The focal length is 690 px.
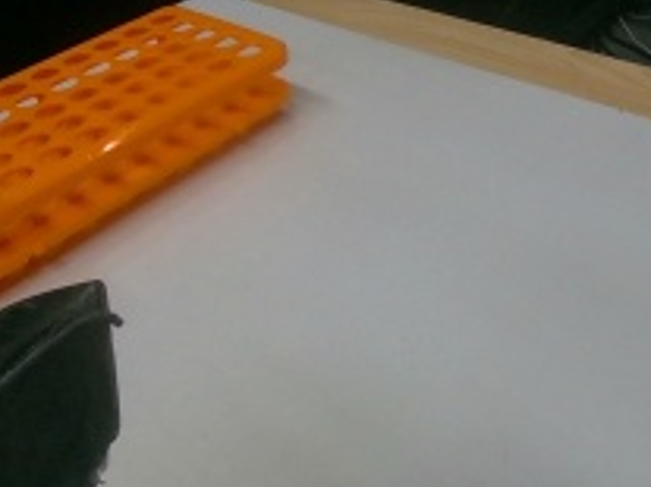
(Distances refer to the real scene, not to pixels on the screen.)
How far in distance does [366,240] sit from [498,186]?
8.1 centimetres

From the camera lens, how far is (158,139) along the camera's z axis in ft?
1.288

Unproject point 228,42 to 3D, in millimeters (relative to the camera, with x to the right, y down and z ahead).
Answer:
(-61, -128, 446)

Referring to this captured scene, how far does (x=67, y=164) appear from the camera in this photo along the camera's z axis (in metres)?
0.356

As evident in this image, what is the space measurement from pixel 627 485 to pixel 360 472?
0.316 ft

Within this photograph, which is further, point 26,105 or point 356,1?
point 356,1

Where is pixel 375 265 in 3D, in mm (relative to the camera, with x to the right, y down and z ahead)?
(25, 11, 336)

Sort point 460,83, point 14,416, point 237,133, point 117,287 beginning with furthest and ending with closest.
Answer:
1. point 460,83
2. point 237,133
3. point 117,287
4. point 14,416

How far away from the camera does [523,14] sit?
1.543 meters

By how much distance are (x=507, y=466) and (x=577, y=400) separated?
0.041 metres

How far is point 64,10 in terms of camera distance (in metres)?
1.169

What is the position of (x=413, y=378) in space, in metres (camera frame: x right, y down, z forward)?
(0.037, 0.057, 0.282)

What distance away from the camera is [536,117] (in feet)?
1.362

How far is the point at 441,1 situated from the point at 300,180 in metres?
1.325

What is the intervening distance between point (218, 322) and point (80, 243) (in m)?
0.108

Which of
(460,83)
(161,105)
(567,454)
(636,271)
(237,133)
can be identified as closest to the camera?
(567,454)

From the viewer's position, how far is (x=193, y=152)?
1.324 ft

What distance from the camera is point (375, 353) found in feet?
0.966

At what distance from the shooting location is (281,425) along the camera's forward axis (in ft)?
0.898

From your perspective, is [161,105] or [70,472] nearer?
[70,472]

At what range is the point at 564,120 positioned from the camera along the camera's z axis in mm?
407

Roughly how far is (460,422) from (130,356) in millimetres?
151
